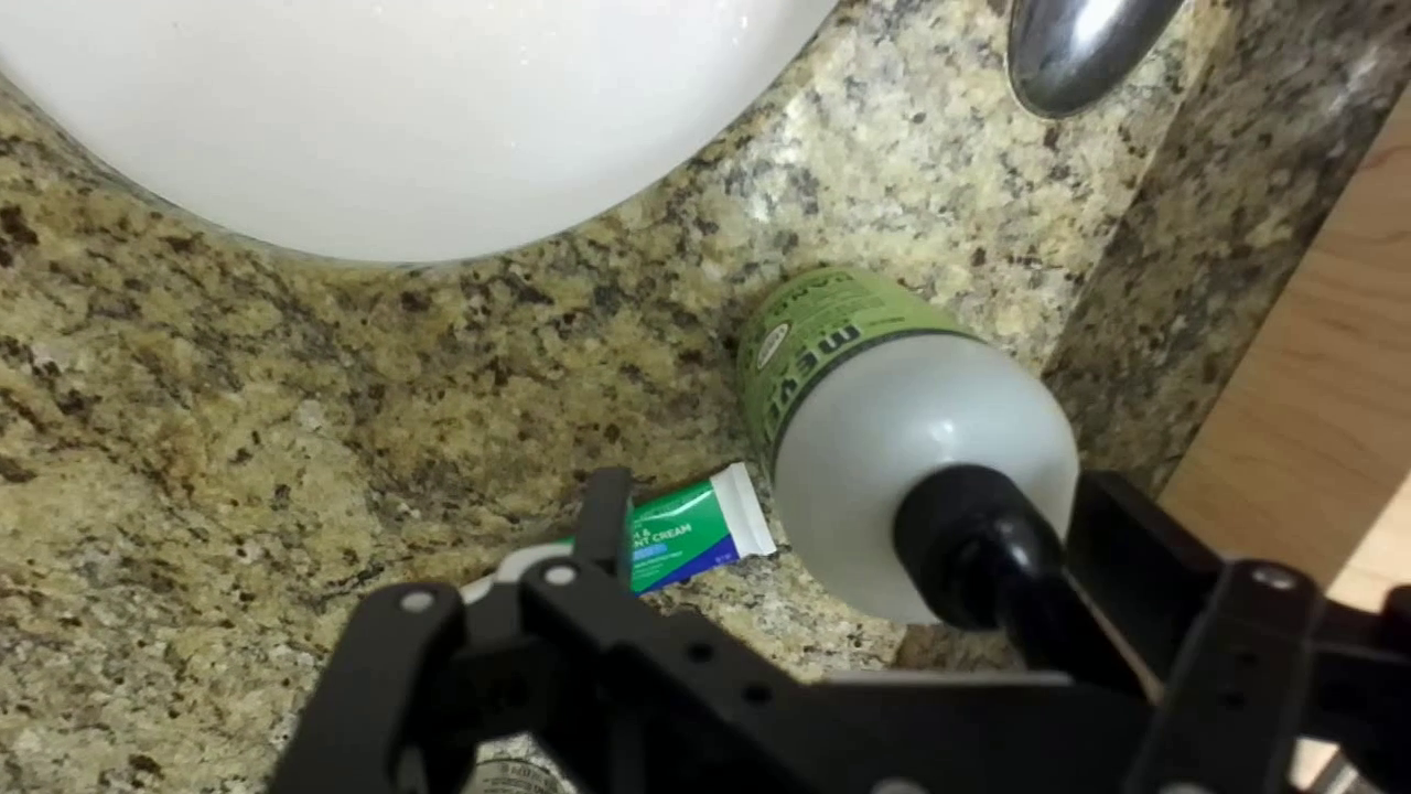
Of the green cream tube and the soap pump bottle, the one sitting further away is the green cream tube.
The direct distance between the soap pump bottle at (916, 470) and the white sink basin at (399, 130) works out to 198 millimeters.
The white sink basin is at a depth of 259 millimeters.
